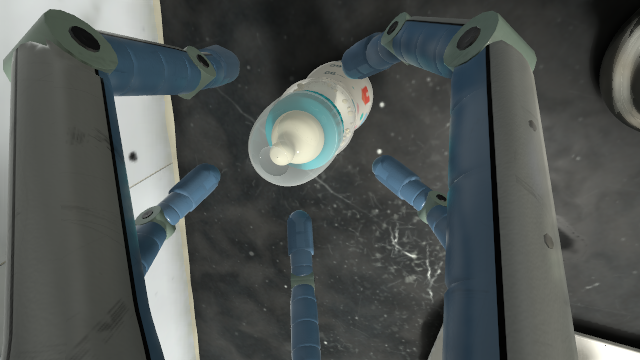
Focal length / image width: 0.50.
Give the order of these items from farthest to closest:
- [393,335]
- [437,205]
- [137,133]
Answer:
[393,335] → [137,133] → [437,205]

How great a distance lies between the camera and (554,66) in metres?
0.227

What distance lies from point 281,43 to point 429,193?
0.184 meters

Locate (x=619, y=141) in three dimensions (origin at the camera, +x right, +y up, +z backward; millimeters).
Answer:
(214, 28, -236)

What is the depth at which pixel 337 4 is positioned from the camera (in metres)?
0.247

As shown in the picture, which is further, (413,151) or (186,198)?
(413,151)

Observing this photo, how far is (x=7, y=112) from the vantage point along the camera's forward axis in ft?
0.639

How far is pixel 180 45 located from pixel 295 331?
0.864 ft

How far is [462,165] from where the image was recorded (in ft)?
0.181

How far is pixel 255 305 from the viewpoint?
1.401 ft

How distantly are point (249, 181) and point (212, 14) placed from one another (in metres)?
0.156

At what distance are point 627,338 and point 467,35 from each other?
1.258ft

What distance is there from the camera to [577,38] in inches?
8.56

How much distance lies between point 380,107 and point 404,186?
4.86 inches

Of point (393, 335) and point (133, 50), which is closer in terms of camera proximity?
point (133, 50)

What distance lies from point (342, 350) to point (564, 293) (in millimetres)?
426

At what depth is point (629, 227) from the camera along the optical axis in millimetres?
260

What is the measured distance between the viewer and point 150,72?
0.082m

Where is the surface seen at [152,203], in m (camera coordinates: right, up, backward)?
(-0.171, -0.024, -0.337)

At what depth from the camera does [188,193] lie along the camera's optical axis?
159mm

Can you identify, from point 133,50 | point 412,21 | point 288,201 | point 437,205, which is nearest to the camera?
point 133,50

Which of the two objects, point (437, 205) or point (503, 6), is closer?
point (437, 205)

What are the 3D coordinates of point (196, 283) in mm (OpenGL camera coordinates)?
(-165, -138, -440)
